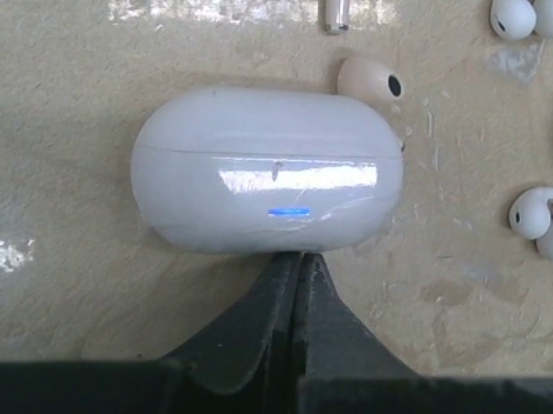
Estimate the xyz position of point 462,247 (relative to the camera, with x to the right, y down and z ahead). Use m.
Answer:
(0.060, 0.013, 0.170)

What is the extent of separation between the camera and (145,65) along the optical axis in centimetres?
13.3

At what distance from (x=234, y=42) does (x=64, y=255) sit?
6.8 cm

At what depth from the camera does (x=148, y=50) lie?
13.3 centimetres

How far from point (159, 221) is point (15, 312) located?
0.04 meters

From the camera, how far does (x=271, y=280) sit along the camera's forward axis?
4.68 inches

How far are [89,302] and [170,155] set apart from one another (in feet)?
0.16

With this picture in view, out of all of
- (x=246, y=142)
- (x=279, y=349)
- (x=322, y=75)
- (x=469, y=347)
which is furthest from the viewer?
(x=469, y=347)

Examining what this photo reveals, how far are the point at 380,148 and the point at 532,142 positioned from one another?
75 mm

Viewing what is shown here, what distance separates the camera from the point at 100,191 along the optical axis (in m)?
0.14

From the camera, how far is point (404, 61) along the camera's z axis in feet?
0.50

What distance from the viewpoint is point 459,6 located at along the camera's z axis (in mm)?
154

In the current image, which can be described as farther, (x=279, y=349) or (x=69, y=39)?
(x=69, y=39)

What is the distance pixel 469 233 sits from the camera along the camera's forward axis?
0.556 feet

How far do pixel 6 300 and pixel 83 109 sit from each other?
0.05 m

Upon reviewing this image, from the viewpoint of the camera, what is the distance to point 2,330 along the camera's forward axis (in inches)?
5.34

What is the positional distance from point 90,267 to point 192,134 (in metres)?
0.05

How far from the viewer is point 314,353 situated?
81 mm

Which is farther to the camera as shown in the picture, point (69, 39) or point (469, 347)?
point (469, 347)

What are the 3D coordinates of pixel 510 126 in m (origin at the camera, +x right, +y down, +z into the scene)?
(0.076, -0.026, 0.167)

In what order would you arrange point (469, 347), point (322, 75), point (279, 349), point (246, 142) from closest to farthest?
point (279, 349) < point (246, 142) < point (322, 75) < point (469, 347)

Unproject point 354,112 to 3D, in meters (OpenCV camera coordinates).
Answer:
(0.019, -0.023, 0.129)

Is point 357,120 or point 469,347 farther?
point 469,347
